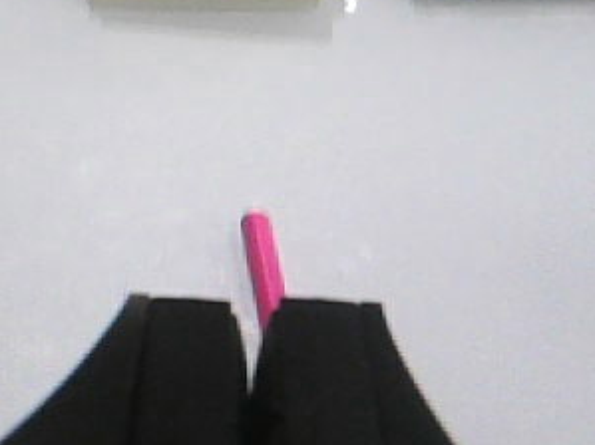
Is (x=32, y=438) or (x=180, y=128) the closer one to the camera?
(x=32, y=438)

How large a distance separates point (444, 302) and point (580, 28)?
23.9cm

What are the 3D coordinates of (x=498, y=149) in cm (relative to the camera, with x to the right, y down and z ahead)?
(11.2, -4.1, 54.9)

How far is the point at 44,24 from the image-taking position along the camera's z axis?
0.61 meters

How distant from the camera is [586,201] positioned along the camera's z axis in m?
0.53

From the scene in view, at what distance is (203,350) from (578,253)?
42.6 cm

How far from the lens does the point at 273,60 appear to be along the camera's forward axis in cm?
59.5

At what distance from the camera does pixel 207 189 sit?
0.52 meters

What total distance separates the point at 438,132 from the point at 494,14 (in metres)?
0.12

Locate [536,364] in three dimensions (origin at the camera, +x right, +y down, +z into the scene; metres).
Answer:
(0.109, 0.064, 0.460)

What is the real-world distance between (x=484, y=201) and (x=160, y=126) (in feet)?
0.61

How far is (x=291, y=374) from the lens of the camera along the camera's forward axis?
0.329 feet

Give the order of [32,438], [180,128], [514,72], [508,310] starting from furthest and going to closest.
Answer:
1. [514,72]
2. [180,128]
3. [508,310]
4. [32,438]

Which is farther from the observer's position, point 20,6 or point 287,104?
point 20,6

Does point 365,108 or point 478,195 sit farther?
point 365,108

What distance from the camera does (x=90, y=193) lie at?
51.9cm

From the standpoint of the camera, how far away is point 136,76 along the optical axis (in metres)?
0.58

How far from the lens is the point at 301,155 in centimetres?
54.2

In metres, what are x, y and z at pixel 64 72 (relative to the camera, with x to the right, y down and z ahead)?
(-0.141, -0.091, 0.582)

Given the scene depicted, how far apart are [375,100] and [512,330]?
0.553ft

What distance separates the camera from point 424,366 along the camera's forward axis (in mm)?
457

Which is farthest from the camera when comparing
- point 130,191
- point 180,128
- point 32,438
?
point 180,128

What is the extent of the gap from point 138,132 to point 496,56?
225mm
